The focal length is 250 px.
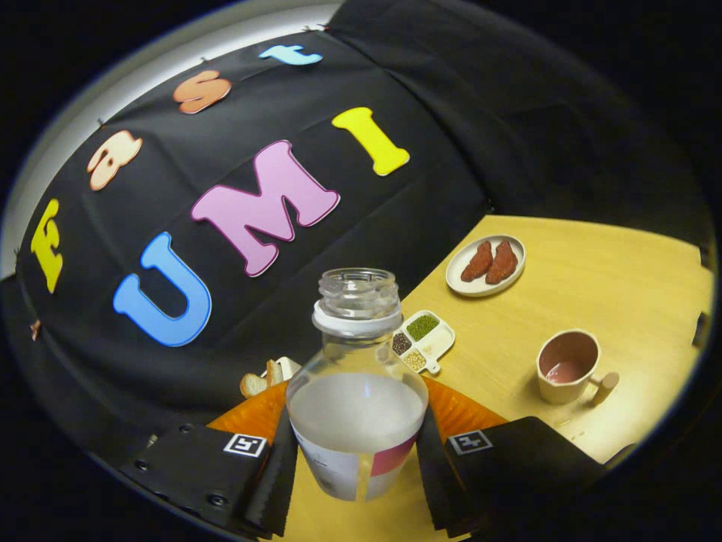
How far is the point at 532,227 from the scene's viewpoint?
1.872 feet

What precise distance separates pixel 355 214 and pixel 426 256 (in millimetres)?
301

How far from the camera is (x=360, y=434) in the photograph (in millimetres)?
73

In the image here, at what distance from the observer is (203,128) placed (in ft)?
1.758

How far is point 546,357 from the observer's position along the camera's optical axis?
0.220 metres

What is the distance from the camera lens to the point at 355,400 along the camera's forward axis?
8.2 centimetres

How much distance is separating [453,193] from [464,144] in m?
0.261

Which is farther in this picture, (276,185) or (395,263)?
(395,263)

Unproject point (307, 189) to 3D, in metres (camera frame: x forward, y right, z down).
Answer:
(0.684, -0.156, -0.279)

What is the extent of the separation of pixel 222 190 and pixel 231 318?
1.382 feet

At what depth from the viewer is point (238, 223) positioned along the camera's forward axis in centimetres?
62.1

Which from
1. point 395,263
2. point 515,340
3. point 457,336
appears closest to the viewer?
point 515,340

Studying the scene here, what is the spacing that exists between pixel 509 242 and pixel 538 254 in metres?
0.107

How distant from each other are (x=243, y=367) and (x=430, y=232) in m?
0.811

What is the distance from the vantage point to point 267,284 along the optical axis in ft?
2.171

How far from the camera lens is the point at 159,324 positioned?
0.537m

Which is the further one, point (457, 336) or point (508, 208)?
point (508, 208)

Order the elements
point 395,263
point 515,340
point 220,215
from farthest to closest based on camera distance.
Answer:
1. point 395,263
2. point 220,215
3. point 515,340

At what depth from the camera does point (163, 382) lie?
0.525 metres

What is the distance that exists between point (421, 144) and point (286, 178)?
0.538 meters

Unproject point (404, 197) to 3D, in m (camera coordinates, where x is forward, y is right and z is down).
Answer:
(0.802, 0.150, -0.289)

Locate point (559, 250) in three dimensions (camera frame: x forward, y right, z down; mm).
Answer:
(427, 451, -60)

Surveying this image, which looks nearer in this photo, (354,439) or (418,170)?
(354,439)
